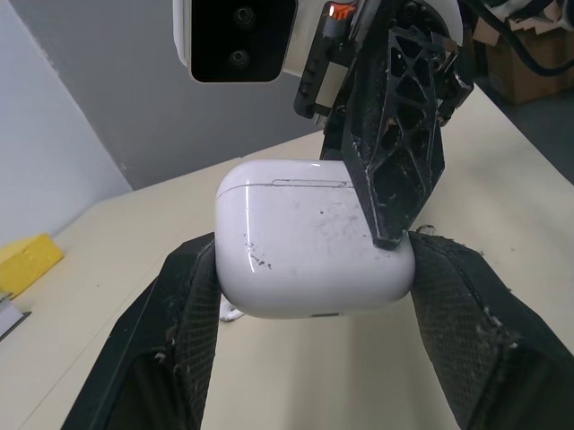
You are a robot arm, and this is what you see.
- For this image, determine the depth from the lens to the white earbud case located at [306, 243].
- Approximately 8.4cm.
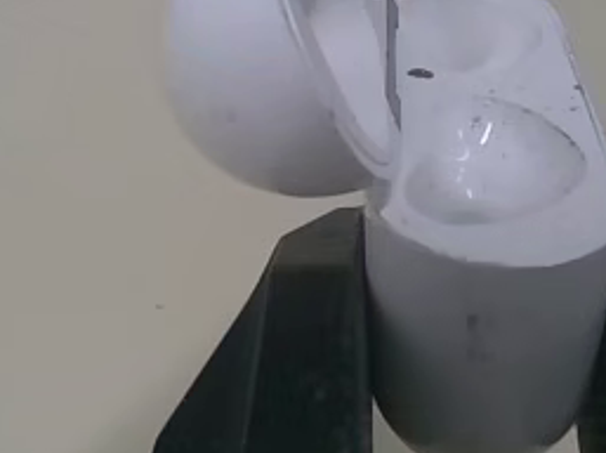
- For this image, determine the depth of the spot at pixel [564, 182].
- Approximately 7.1cm.
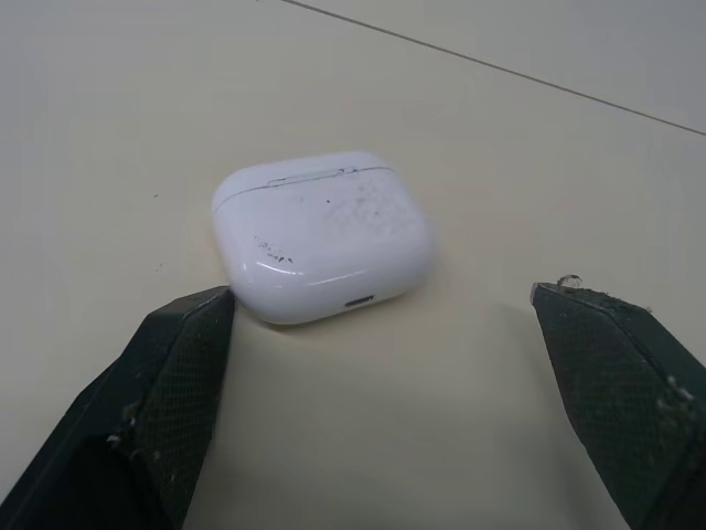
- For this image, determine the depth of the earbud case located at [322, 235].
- Approximately 9.8cm.
